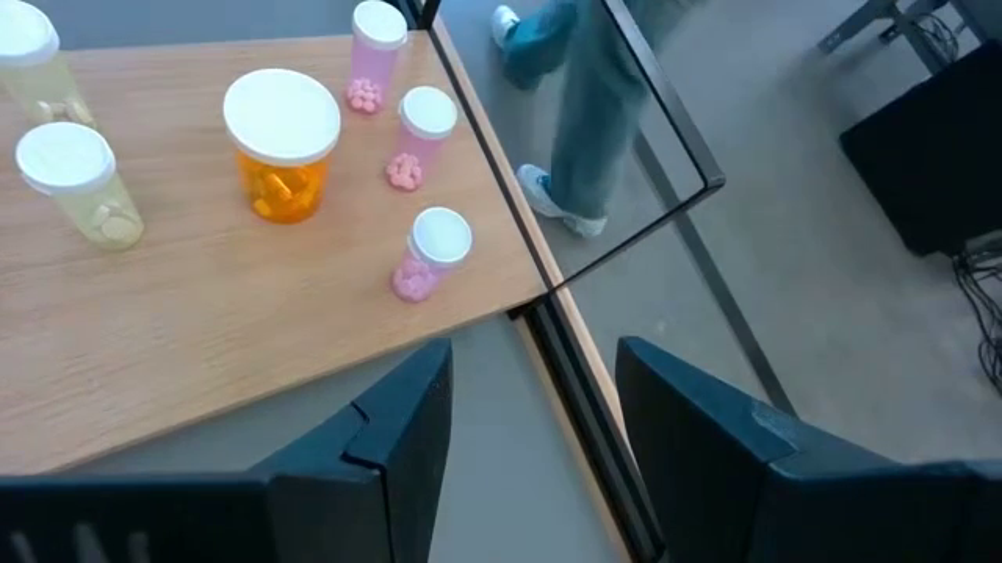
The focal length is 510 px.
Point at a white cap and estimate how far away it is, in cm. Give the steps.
Position in the image: (279, 107)
Edge pixels: (224, 118), (340, 118)
Apparent size = 340 − 224 = 116 px
True size ≈ 4.4 cm
Depth = focal length × true size / apparent size = 510 × 4.4 / 116 = 19.3 cm
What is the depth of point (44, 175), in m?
0.172
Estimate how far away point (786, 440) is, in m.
0.065
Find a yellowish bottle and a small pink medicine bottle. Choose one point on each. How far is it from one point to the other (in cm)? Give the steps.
Yellowish bottle: pixel (64, 155), depth ≈ 17.7 cm
Small pink medicine bottle: pixel (440, 241), depth ≈ 22.0 cm
Difference across the image ≈ 13.0 cm
Depth difference = 22.0 − 17.7 = 4.3 cm
Distance = √(difference across the image² + depth difference²) = √(13.0² + 4.3²) = 13.7 cm
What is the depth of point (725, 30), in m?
2.222
